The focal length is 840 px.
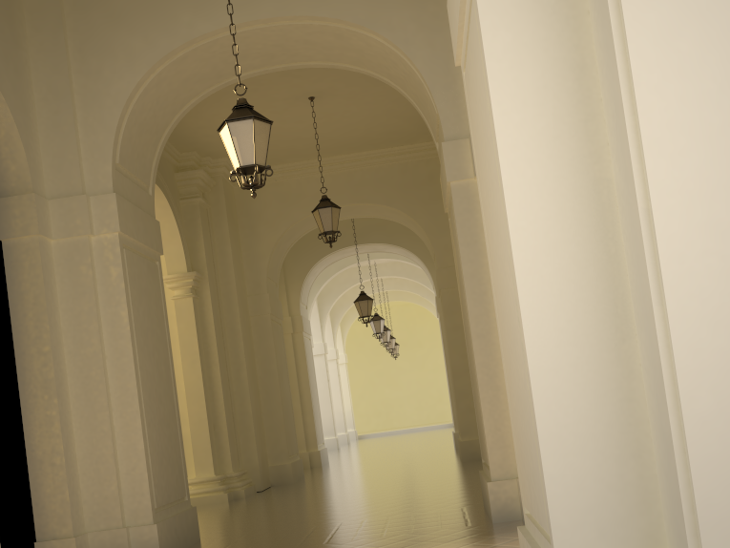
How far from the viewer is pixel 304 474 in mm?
19412

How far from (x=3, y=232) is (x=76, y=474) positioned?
2.62 m

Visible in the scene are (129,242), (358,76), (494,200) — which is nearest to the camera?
(494,200)

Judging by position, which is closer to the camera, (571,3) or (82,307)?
(571,3)

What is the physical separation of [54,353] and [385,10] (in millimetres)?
5009

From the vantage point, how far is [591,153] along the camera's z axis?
4.30 m

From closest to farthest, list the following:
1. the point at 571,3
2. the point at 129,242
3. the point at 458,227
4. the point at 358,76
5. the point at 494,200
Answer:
the point at 571,3 < the point at 494,200 < the point at 458,227 < the point at 129,242 < the point at 358,76

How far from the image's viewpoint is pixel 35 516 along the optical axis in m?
8.35

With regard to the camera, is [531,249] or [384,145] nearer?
[531,249]

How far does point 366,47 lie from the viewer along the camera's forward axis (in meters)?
9.79

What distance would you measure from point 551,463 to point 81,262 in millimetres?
6421

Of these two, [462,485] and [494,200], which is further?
[462,485]

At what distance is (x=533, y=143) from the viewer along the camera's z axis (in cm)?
433

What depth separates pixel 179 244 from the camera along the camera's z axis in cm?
1549

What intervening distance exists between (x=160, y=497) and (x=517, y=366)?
570 cm

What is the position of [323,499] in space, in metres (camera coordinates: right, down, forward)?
(-0.67, 3.56, 12.91)

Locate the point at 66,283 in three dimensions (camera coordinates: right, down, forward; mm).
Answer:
(-3192, 106, 9005)

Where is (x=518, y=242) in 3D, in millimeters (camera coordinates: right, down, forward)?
(776, -156, 4263)

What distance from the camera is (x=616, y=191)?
4.24 metres

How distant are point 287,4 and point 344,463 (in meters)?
14.4

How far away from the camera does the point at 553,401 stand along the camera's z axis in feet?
13.5

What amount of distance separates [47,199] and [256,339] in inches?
341

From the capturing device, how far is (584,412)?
4110 mm
